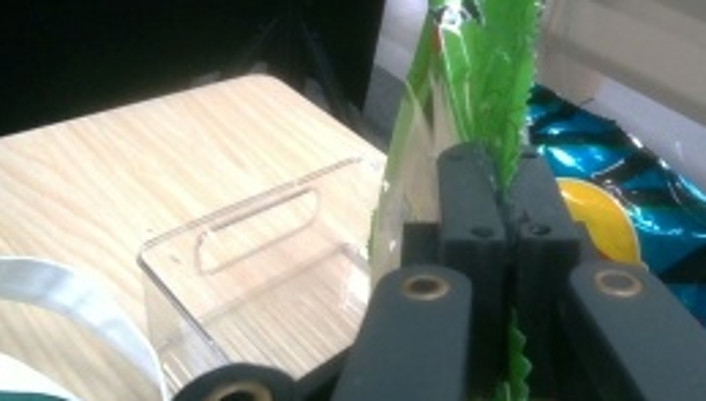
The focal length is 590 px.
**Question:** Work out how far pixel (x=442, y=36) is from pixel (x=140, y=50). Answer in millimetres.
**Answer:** 1318 millimetres

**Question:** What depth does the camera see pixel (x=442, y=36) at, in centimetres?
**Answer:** 13.4 centimetres

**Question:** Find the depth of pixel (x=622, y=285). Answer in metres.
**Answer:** 0.067 metres

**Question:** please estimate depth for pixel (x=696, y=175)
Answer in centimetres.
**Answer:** 178.9 centimetres

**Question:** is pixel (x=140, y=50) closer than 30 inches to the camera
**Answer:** nope

